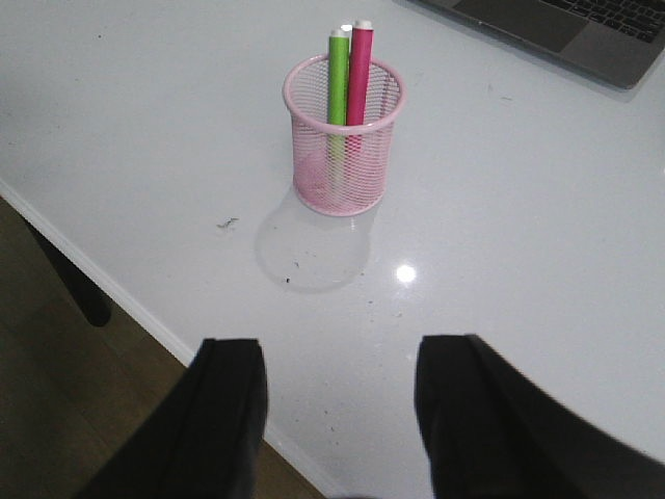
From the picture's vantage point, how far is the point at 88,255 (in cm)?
40.5

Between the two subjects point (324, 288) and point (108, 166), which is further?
point (108, 166)

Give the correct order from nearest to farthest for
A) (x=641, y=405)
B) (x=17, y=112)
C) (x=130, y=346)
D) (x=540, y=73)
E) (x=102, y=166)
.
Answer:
(x=641, y=405), (x=102, y=166), (x=17, y=112), (x=540, y=73), (x=130, y=346)

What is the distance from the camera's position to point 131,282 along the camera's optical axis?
1.282ft

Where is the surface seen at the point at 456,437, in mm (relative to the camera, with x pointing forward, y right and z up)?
(85, 21, -33)

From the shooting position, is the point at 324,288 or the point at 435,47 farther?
the point at 435,47

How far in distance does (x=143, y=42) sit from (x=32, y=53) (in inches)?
4.61

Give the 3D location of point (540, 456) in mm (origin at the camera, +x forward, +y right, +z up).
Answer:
(75, 31, -32)

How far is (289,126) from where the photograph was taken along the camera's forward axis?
0.50m

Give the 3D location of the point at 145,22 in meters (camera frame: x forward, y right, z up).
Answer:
(0.596, -0.212, 0.248)

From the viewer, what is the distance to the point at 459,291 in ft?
1.28

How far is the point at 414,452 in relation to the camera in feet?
1.05

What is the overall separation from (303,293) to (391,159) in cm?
16.2

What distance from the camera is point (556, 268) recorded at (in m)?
0.40

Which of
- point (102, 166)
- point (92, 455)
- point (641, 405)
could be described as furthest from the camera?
point (92, 455)

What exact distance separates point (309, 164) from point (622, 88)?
0.37 metres

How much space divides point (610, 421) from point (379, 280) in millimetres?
178

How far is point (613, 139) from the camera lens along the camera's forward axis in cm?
49.3

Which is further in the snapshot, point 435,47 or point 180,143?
point 435,47

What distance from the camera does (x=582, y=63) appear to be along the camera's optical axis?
0.55 meters

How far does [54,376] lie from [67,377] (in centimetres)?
3.0

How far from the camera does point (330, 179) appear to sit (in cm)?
39.6

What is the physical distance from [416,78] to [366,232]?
214 mm
